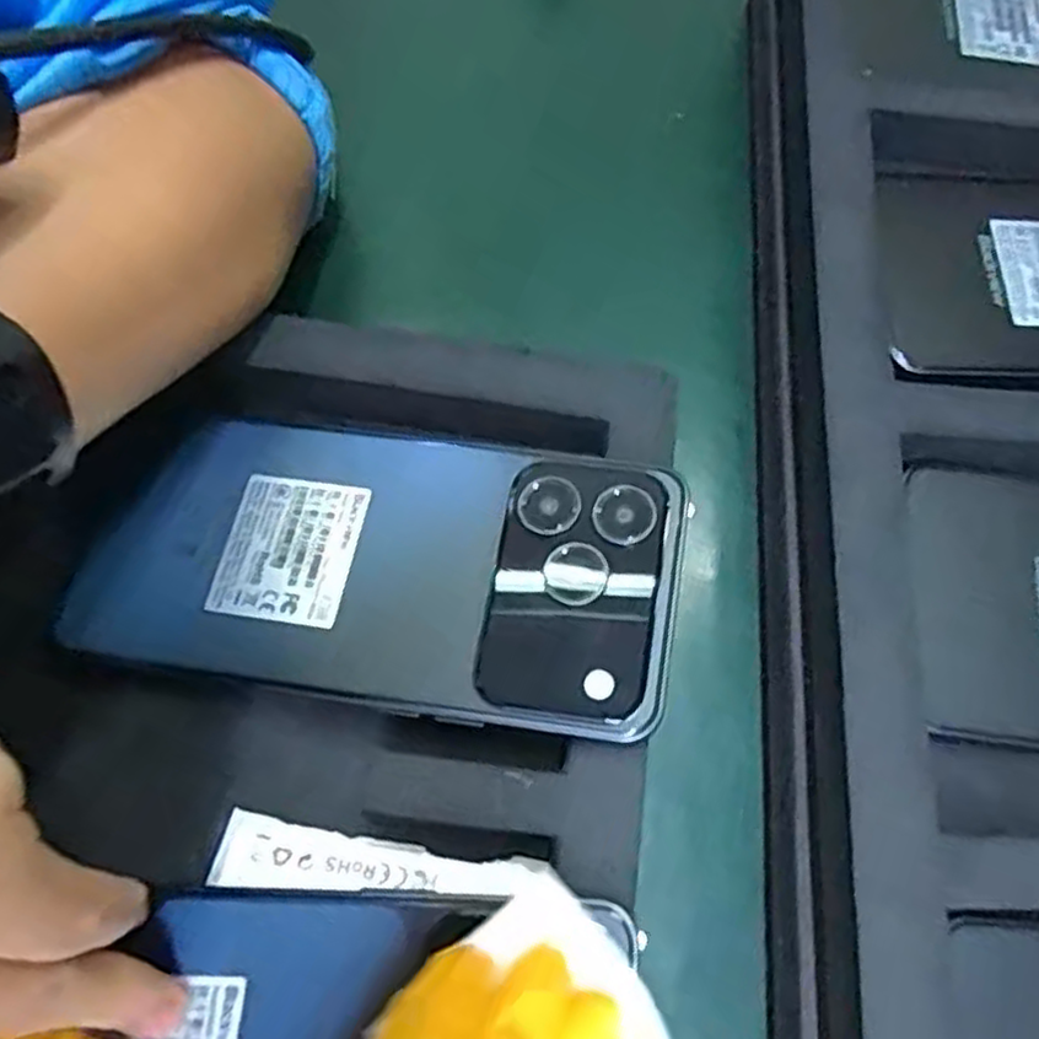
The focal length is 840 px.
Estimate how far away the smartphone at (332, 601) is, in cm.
22.3
